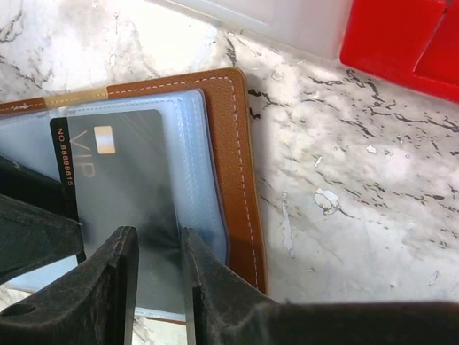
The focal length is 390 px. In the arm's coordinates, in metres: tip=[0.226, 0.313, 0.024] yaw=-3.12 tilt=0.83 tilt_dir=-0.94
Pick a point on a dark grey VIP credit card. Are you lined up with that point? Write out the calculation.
Dark grey VIP credit card: pixel (111, 153)
Going straight down, the gripper lands at: (163, 234)
Gap right in the image ≈ -0.021 m
Gap up in the image ≈ 0.030 m
Image right, in the arm's axes = (cos(yaw), sin(yaw)) = (cos(-3.12), sin(-3.12)) = (-1.000, -0.022)
Image up, in the arm's axes = (-sin(yaw), cos(yaw)) = (0.022, -1.000)
Move = gap right · image right + gap up · image up = -0.021 · (-1.000, -0.022) + 0.030 · (0.022, -1.000) = (0.022, -0.030) m
Goal = tip + move = (0.226, 0.313) + (0.022, -0.030) = (0.248, 0.283) m
Distance to move = √(0.022² + (-0.030)²) = 0.037 m
Lined up (within 0.02 m)? 0.037 ≥ 0.02, so no
